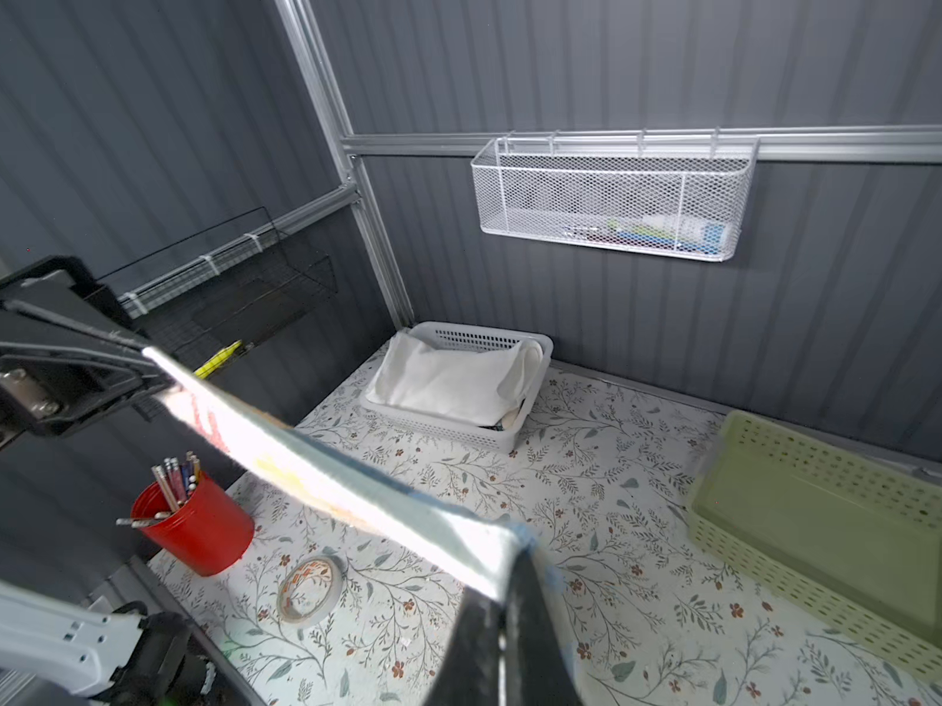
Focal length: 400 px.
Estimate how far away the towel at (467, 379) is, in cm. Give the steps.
Physical size ≈ 31.6 cm
Edges: (374, 375), (529, 383)
Size in pixels = sqrt((529 - 374)^2 + (383 - 375)^2) = 155 px
Depth = focal length * physical size / size in pixels = 400 * 31.6 / 155 = 81.5 cm
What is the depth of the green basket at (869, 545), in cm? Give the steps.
Physical size ≈ 21.8 cm
Edges: (822, 620), (891, 469)
Size in pixels = sqrt((891 - 822)^2 + (620 - 469)^2) = 166 px
Depth = focal length * physical size / size in pixels = 400 * 21.8 / 166 = 52.5 cm
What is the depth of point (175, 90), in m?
0.640
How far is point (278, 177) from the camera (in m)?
0.808
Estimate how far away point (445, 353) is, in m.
0.897
